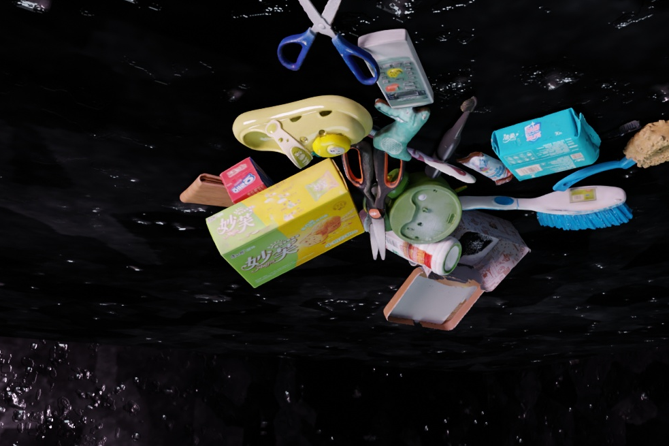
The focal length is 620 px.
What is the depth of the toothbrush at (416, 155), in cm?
88.1
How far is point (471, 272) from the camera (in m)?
1.15
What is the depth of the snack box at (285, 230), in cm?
97.5
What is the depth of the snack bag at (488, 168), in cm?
95.0
